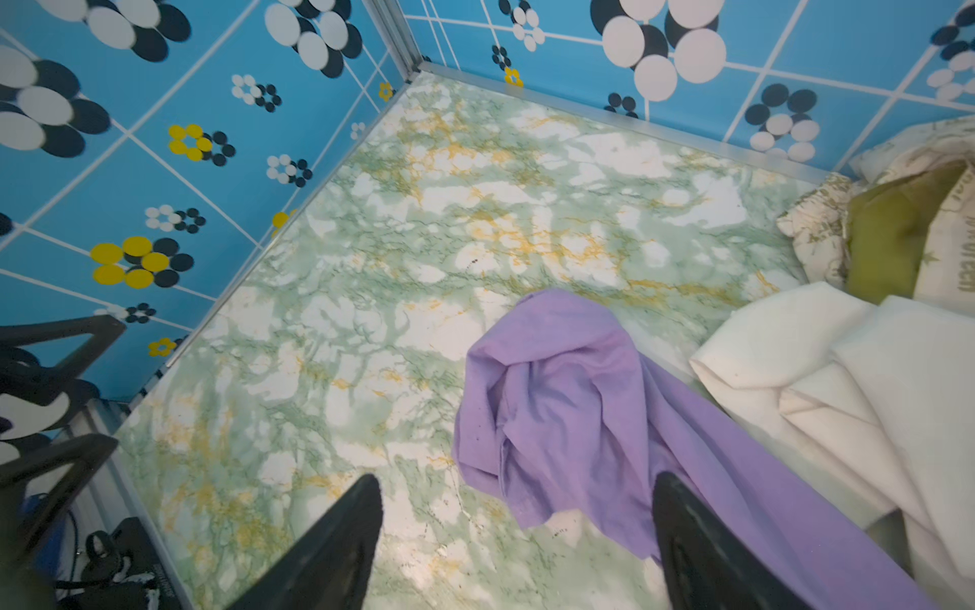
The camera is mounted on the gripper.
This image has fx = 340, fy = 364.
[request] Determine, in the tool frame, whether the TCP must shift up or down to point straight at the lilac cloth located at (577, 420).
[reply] Down.
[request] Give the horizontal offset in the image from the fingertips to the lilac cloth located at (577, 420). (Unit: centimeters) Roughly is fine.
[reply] Right: 6 cm.
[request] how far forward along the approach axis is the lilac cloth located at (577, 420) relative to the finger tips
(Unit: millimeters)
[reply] Roughly 142 mm.
